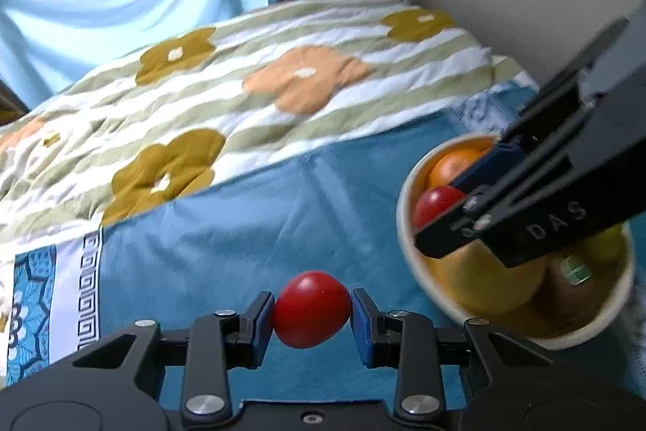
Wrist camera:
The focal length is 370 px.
The true width of the small red tomato near [312, 306] is 33 millimeters.
